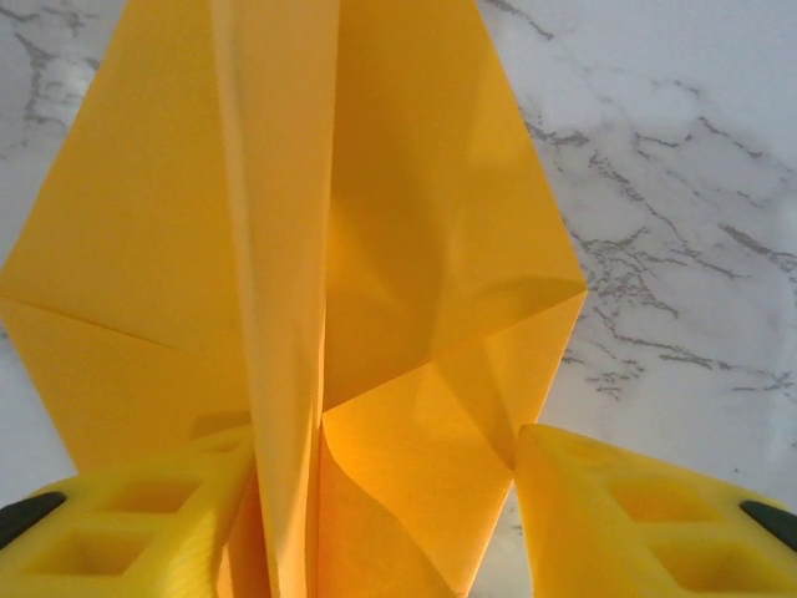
1. Left or right: which way must the jaws travel to line up with the paper @ (226,256)?
Left
2. How far past the fingertips, in the pointing direction, is the paper @ (226,256)?
1.3 cm
